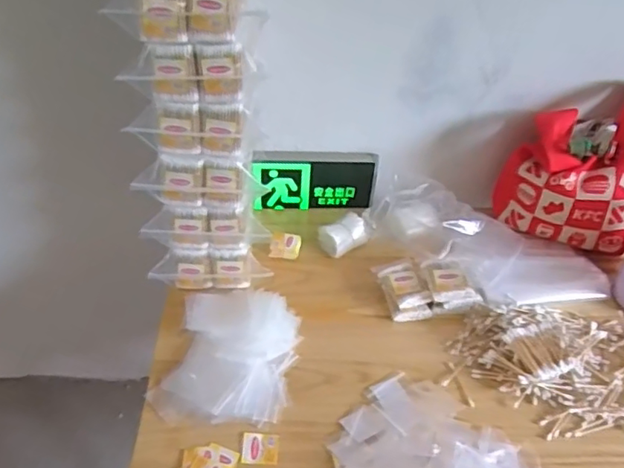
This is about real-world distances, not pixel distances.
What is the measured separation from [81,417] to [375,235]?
82.3 cm

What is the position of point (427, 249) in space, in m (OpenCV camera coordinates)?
(0.187, 0.026, 0.932)

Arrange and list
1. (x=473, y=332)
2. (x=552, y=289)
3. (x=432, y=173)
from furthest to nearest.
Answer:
(x=432, y=173) → (x=552, y=289) → (x=473, y=332)

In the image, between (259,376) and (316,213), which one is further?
(316,213)

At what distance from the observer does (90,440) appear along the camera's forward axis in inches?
48.61

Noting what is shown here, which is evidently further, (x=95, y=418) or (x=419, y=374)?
(x=95, y=418)

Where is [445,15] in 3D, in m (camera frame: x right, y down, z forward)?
(0.206, -0.336, 0.891)

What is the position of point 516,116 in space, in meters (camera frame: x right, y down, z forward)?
(0.344, -0.198, 0.975)

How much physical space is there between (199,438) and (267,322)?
0.567 ft

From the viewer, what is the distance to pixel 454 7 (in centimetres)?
88.3

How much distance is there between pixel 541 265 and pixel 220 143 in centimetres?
54.3

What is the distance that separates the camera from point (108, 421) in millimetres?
1251

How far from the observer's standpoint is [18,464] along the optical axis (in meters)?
1.20

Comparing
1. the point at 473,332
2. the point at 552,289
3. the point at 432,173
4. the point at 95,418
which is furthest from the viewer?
the point at 95,418

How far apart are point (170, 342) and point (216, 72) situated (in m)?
0.37

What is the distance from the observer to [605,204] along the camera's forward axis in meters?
0.88

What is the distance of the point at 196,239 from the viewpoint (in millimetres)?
816

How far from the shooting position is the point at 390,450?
0.65m

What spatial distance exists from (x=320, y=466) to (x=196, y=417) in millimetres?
163

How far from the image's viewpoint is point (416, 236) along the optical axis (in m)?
0.94

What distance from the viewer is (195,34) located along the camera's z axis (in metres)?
0.67
